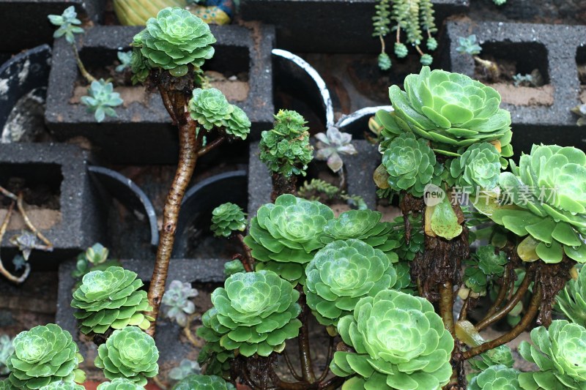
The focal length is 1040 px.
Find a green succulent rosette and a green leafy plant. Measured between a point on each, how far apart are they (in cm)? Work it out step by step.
Green succulent rosette: at (447, 112), depth ≈ 142.3 cm
Green leafy plant: at (253, 314), depth ≈ 145.1 cm
Offset in the image plane ≈ 38.8 cm
Depth offset = 145.1 − 142.3 = 2.8 cm
Distance = √(offset in the image plane² + depth offset²) = √(38.8² + 2.8²) = 38.9 cm
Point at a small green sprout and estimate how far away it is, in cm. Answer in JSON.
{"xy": [102, 99], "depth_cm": 206.2}
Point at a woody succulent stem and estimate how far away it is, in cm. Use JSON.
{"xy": [173, 195], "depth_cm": 167.1}
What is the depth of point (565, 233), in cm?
141.2
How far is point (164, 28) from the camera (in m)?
1.581
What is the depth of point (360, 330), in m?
1.348
